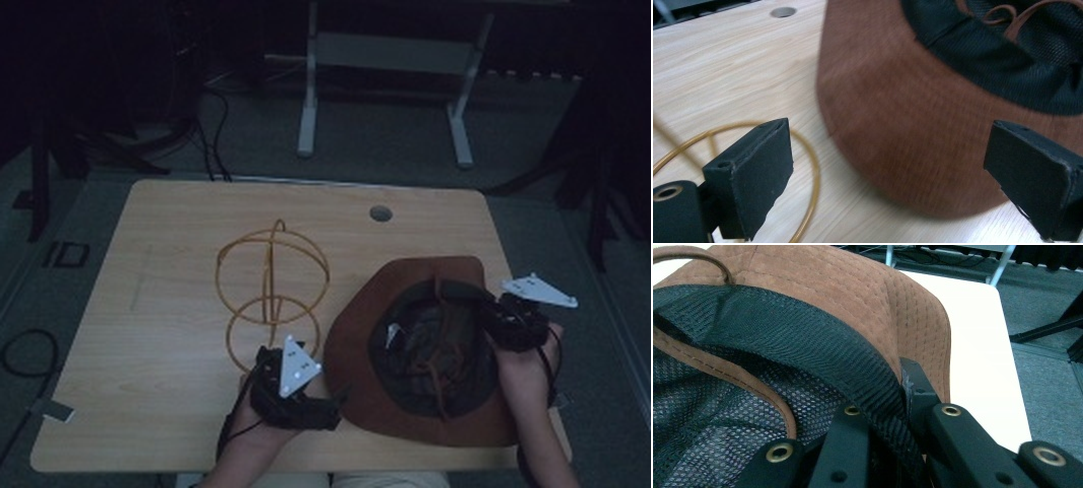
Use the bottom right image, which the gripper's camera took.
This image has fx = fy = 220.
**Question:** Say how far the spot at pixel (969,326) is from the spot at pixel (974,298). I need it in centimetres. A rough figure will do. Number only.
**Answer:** 9

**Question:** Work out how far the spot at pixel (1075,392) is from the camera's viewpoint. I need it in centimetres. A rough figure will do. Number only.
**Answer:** 100

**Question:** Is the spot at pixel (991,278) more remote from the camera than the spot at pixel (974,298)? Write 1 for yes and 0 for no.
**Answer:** 1

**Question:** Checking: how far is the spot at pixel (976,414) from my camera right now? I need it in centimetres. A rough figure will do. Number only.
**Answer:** 24

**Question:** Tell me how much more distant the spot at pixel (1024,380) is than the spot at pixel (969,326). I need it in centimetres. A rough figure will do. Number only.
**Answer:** 70

